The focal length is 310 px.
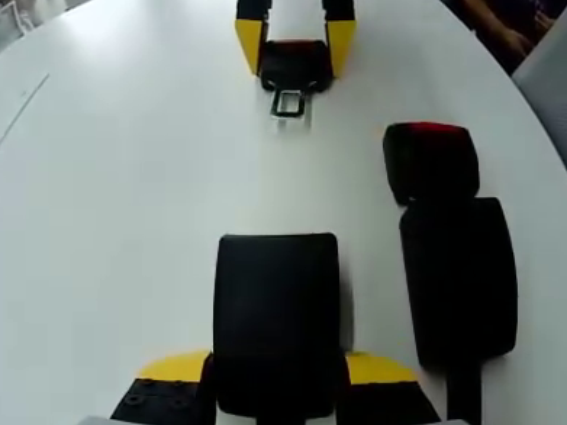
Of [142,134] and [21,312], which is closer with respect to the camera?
[21,312]

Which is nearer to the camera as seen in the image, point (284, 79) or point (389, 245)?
point (389, 245)

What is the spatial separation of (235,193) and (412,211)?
0.099 meters

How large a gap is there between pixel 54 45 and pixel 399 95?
1.871 ft

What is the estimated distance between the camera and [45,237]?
17.3 cm

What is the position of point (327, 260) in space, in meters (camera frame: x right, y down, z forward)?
(0.017, 0.019, 0.120)

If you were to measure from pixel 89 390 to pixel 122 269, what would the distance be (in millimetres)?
75

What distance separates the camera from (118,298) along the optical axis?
15.0 centimetres

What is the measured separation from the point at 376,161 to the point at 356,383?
5.42 inches

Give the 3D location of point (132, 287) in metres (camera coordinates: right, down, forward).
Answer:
(-0.083, 0.042, 0.153)

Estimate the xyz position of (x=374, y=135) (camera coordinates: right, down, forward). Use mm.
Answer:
(62, -51, 196)

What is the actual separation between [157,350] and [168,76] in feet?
0.765

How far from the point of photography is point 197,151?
19.9cm

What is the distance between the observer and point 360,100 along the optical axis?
8.45 inches

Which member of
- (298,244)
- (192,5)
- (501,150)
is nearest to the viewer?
(298,244)

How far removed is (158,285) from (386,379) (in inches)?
4.82

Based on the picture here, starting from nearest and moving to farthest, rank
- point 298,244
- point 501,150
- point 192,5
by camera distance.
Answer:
point 298,244 < point 501,150 < point 192,5

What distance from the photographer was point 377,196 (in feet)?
0.564

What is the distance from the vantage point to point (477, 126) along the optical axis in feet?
0.647

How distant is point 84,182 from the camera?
0.639 feet

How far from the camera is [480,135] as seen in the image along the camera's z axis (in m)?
0.193

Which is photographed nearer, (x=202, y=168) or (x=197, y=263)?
(x=197, y=263)

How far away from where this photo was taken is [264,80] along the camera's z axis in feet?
0.715
